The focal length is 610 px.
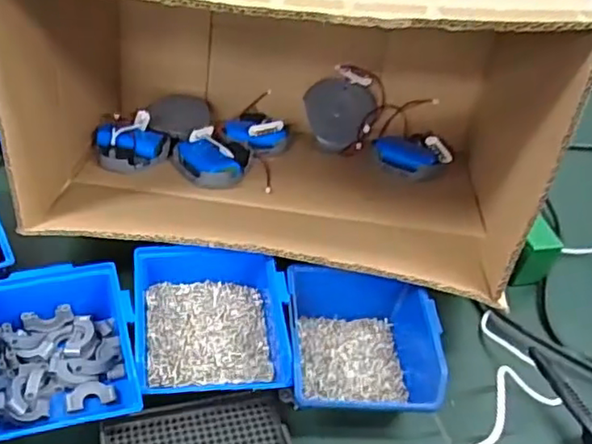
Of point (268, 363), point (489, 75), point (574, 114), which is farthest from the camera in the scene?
point (489, 75)

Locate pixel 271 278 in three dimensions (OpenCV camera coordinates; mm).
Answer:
(-21, 46, 491)

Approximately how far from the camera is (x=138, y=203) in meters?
0.557

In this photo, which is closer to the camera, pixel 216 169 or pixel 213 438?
pixel 213 438

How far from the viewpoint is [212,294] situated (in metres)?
0.519

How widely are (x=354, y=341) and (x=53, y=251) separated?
305 mm

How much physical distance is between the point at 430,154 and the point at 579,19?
0.291m

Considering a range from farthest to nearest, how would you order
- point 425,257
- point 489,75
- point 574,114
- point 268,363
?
1. point 489,75
2. point 425,257
3. point 268,363
4. point 574,114

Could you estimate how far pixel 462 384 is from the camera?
0.529 m

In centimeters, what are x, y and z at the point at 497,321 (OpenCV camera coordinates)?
(17.9, 9.2, 57.3)

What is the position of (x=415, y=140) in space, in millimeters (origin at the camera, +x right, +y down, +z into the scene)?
(126, -85, 701)

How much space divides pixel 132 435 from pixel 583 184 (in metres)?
0.706

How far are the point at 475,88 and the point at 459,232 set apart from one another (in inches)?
7.79

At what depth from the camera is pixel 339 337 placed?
0.528 meters

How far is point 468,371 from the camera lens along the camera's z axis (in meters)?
0.542

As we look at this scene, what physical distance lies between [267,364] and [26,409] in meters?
0.190

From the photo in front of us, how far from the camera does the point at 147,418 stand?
44.1 cm

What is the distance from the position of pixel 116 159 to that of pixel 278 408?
12.32 inches

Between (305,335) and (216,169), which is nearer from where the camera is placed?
(305,335)

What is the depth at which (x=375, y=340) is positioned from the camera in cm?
52.9

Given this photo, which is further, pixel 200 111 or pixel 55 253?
pixel 200 111

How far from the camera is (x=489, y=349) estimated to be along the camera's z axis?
1.828ft

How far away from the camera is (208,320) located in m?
0.506
